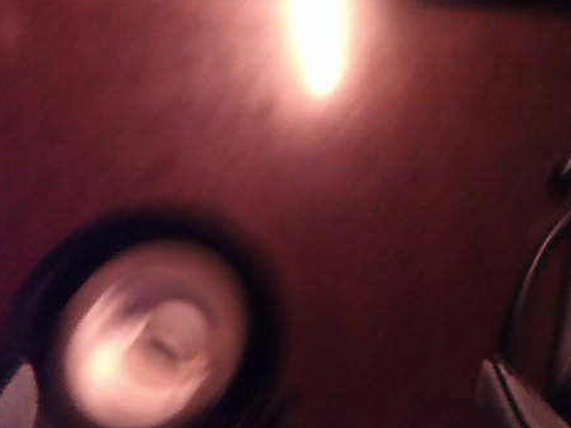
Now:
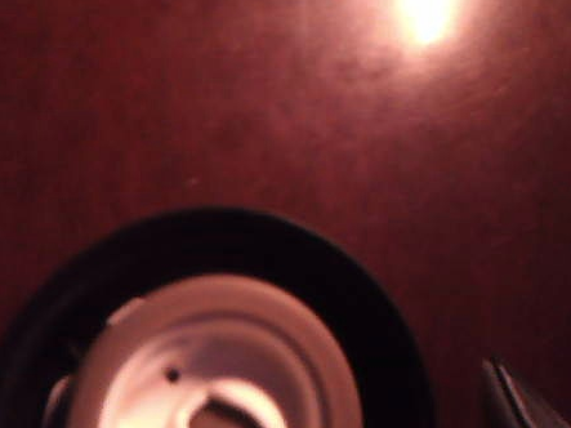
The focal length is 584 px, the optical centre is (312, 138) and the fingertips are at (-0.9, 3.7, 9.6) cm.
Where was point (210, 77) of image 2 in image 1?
[142, 125]
